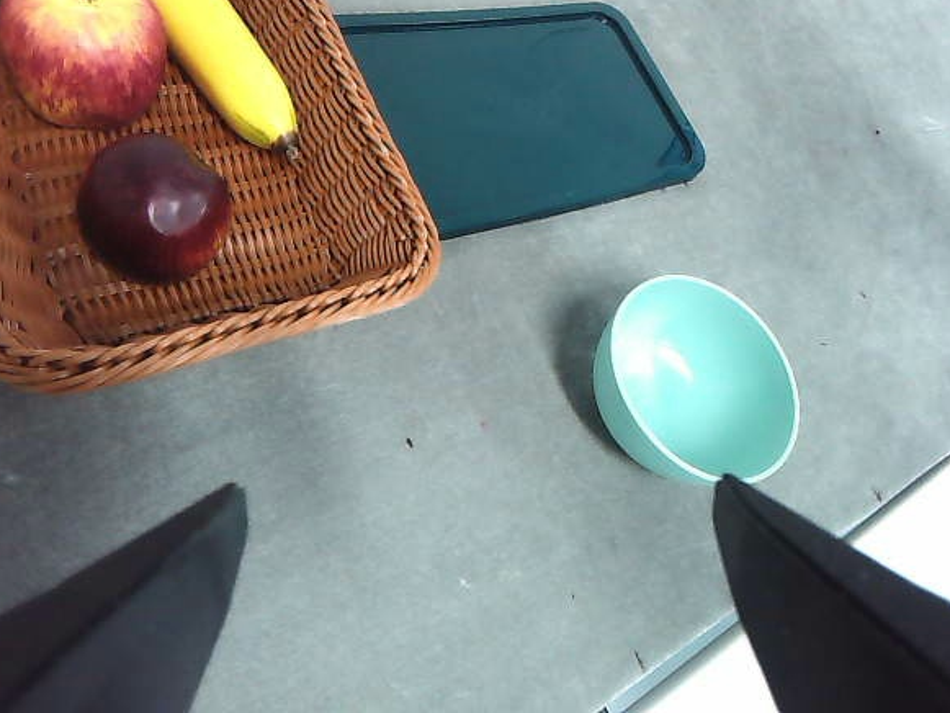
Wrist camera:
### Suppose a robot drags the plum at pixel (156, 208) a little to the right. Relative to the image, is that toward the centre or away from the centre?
Toward the centre

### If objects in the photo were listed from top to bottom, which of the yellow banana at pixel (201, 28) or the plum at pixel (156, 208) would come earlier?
The yellow banana

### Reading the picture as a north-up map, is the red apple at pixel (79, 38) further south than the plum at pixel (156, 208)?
No

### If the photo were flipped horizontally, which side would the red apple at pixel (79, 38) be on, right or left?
Right

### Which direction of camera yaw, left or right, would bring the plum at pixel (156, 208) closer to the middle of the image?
Left

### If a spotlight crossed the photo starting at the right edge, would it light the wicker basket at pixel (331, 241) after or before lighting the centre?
After

